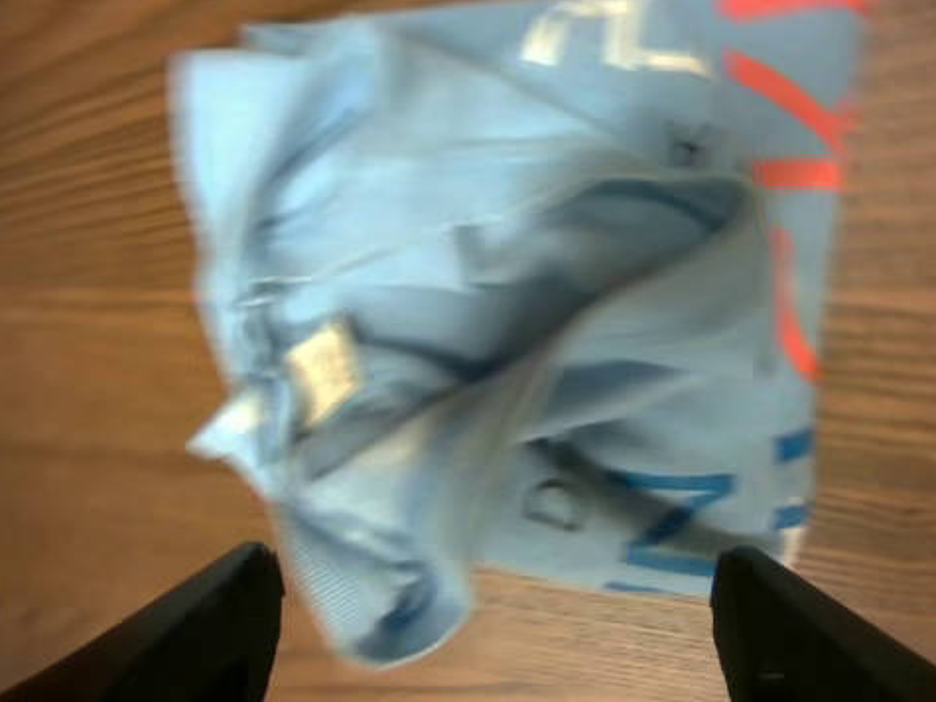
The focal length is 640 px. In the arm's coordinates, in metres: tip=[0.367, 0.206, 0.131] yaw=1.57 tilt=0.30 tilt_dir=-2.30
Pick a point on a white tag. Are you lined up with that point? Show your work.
White tag: pixel (324, 355)
Where the gripper would land: (565, 408)
Error right in the image ≈ -0.079 m
Error up in the image ≈ 0.006 m
Image right, in the arm's axes = (cos(yaw), sin(yaw)) = (cos(1.57), sin(1.57)) = (0.001, 1.000)
Image up, in the arm's axes = (-sin(yaw), cos(yaw)) = (-1.000, 0.001)
Move = error right * image right + error up * image up = -0.079 * (0.001, 1.000) + 0.006 * (-1.000, 0.001) = (-0.006, -0.079) m
Goal = tip + move = (0.367, 0.206) + (-0.006, -0.079) = (0.361, 0.127) m
Length of the move = sqrt((-0.006)^2 + (-0.079)^2) = 0.079 m
Lined up (within 0.02 m)? 0.079 >= 0.02, so no
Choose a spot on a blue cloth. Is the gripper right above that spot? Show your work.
Blue cloth: pixel (471, 192)
Where the gripper would land: (565, 408)
Error right in the image ≈ -0.030 m
Error up in the image ≈ 0.057 m
Image right, in the arm's axes = (cos(yaw), sin(yaw)) = (cos(1.57), sin(1.57)) = (0.001, 1.000)
Image up, in the arm's axes = (-sin(yaw), cos(yaw)) = (-1.000, 0.001)
Move = error right * image right + error up * image up = -0.030 * (0.001, 1.000) + 0.057 * (-1.000, 0.001) = (-0.057, -0.030) m
Goal = tip + move = (0.367, 0.206) + (-0.057, -0.030) = (0.310, 0.176) m
Length of the move = sqrt((-0.057)^2 + (-0.030)^2) = 0.064 m
Lined up (within 0.02 m)? 0.064 >= 0.02, so no
